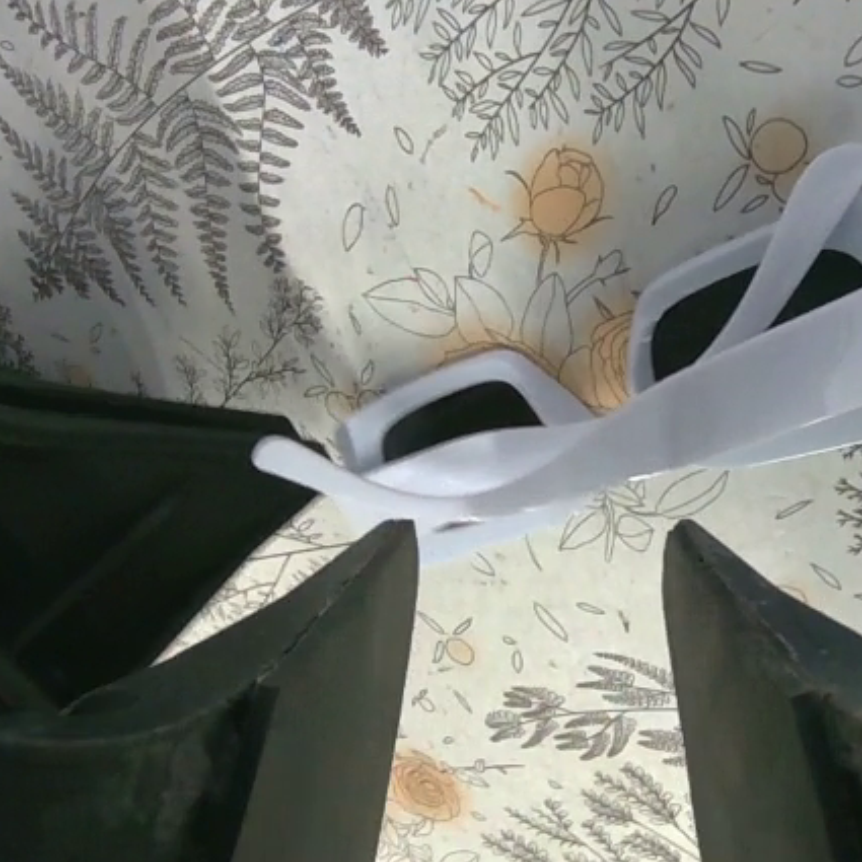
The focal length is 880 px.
Whether the cloth @ 244,167 is to the gripper's right.
a: Yes
b: No
b
Quick check: fingertips to the cloth @ 244,167, along the approach axis, how far?
a: 43.1 in
b: 4.1 in
c: 9.0 in
d: 19.7 in
b
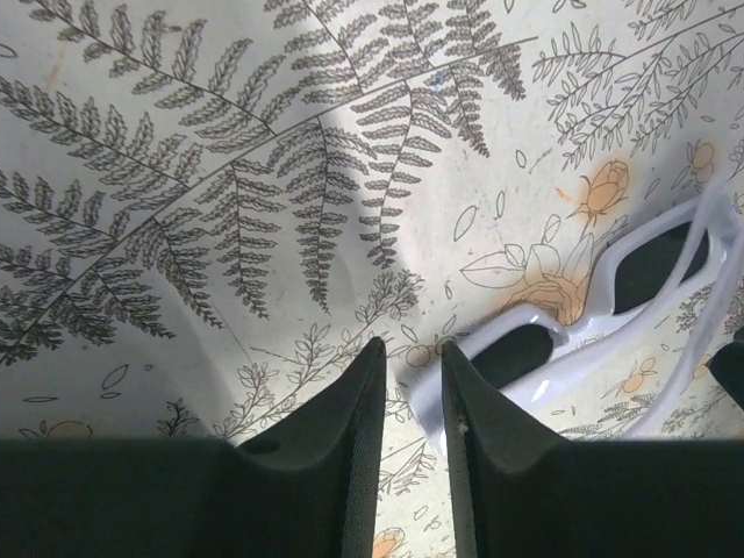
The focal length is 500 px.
Whether the cloth @ 250,183 is to the gripper's right.
a: No
b: Yes
a
Quick check: fingertips to the cloth @ 250,183, along the approach axis, how far?
0.8 in
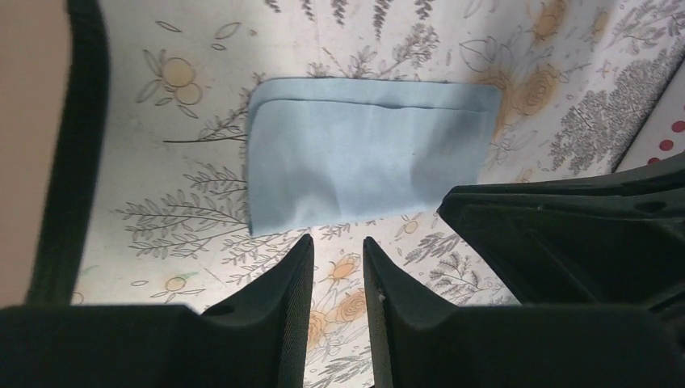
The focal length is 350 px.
Whether the light blue cloth @ 364,145 is to the gripper's right.
a: Yes
b: No
a
Quick check: fingertips to the light blue cloth @ 364,145, along the approach axis, how far?
a: 0.8 in
b: 0.4 in
c: 1.8 in
c
